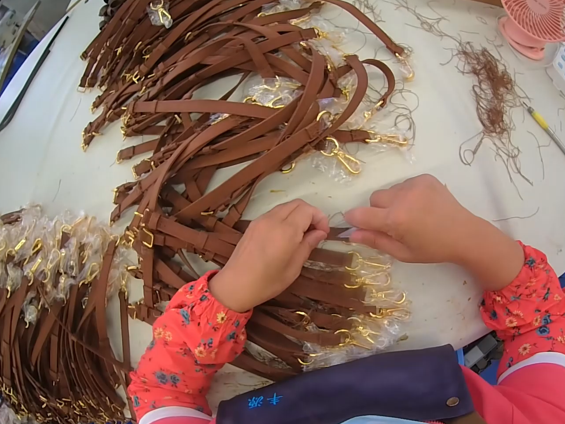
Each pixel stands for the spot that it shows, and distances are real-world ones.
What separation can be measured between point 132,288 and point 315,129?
346mm

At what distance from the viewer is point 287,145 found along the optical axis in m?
0.28

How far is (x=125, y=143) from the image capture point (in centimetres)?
38.3

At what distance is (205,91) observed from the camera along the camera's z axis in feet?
1.21

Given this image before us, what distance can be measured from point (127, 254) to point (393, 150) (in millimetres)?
401

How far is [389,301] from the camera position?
0.28 m

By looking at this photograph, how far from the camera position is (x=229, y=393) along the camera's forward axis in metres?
0.31

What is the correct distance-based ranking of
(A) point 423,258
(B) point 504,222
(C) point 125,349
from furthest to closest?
(C) point 125,349, (B) point 504,222, (A) point 423,258

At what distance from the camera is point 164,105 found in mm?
329

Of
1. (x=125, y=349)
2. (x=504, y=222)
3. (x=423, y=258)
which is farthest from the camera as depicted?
(x=125, y=349)

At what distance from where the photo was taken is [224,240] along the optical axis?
308 mm

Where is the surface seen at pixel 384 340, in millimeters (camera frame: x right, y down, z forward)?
(113, 145, 263)

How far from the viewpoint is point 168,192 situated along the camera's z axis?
0.35 m

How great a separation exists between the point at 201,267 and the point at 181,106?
21.6 centimetres

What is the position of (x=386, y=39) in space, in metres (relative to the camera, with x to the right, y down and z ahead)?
(0.137, -0.243, 0.300)

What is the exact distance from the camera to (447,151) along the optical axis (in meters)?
0.29

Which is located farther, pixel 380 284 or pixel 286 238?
pixel 380 284

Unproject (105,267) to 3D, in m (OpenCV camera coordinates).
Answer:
(-0.264, 0.077, 0.330)

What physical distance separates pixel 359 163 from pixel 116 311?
0.42m

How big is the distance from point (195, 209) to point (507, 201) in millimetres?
404

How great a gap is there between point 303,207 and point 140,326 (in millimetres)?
313

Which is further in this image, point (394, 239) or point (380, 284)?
point (380, 284)

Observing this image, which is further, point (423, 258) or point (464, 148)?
point (464, 148)
